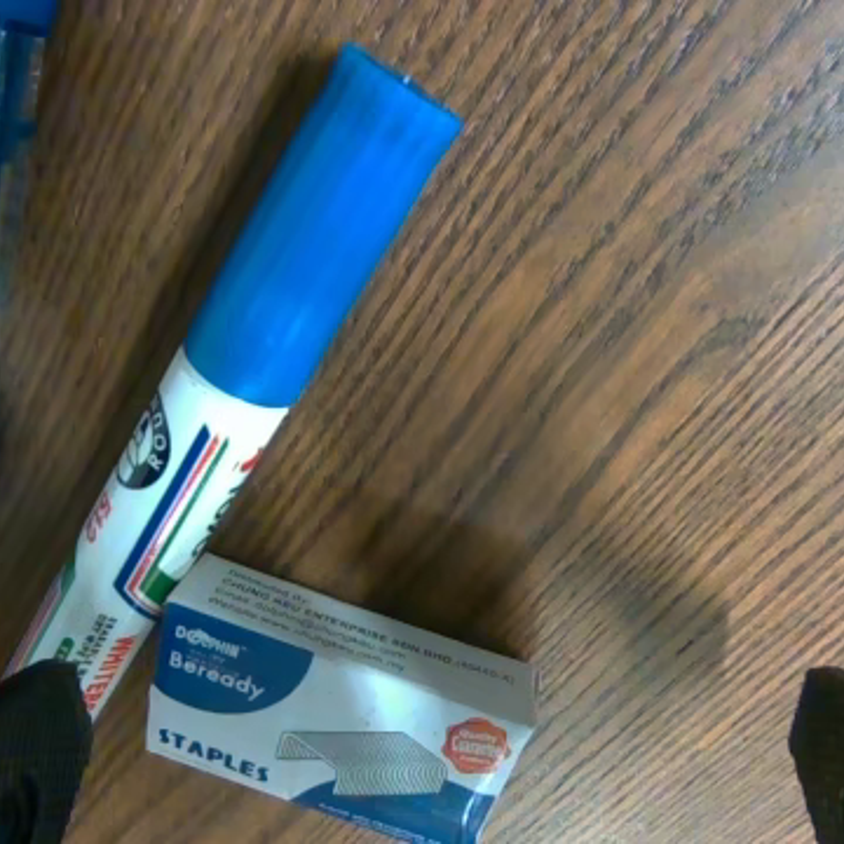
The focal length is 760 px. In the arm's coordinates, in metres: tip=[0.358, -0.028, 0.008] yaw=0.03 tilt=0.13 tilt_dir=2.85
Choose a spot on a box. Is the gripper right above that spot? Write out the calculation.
Box: at (317, 702)
Where the gripper would land: (448, 662)
Gap right in the picture ≈ -0.017 m
Gap up in the picture ≈ -0.005 m
Picture right, in the arm's axes = (cos(yaw), sin(yaw)) = (cos(0.03), sin(0.03)) = (1.000, 0.030)
Picture up, in the arm's axes = (-sin(yaw), cos(yaw)) = (-0.030, 1.000)
Move = gap right × picture right + gap up × picture up = -0.017 × (1.000, 0.030) + (-0.005) × (-0.030, 1.000) = (-0.017, -0.006) m
New position = tip + move = (0.358, -0.028) + (-0.017, -0.006) = (0.341, -0.034) m
Distance to move = √((-0.017)² + (-0.006)²) = 0.018 m
Lined up (within 0.02 m)? 0.018 < 0.02, so yes
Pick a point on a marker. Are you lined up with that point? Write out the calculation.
Marker: at (369, 144)
Where the gripper would land: (448, 662)
Gap right in the picture ≈ -0.008 m
Gap up in the picture ≈ 0.065 m
Picture right, in the arm's axes = (cos(yaw), sin(yaw)) = (cos(0.03), sin(0.03)) = (1.000, 0.030)
Picture up, in the arm's axes = (-sin(yaw), cos(yaw)) = (-0.030, 1.000)
Move = gap right × picture right + gap up × picture up = -0.008 × (1.000, 0.030) + 0.065 × (-0.030, 1.000) = (-0.010, 0.065) m
New position = tip + move = (0.358, -0.028) + (-0.010, 0.065) = (0.348, 0.037) m
Distance to move = √((-0.010)² + 0.065²) = 0.066 m
Lined up (within 0.02 m)? 0.066 ≥ 0.02, so no
